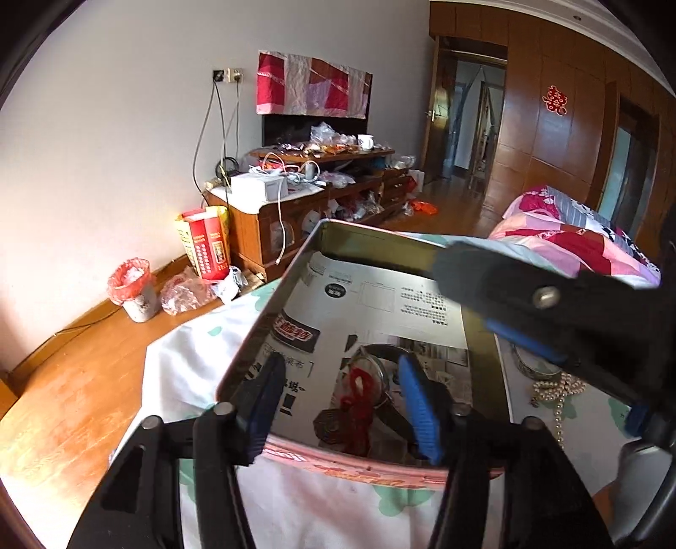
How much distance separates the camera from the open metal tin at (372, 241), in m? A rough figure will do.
0.24 metres
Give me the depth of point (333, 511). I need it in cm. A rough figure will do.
10 centimetres
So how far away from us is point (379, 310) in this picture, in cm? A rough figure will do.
22 centimetres
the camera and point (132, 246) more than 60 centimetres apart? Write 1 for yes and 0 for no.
1
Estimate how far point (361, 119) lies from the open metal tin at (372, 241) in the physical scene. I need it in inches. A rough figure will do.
67 inches
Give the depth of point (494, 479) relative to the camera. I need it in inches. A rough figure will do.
4 inches
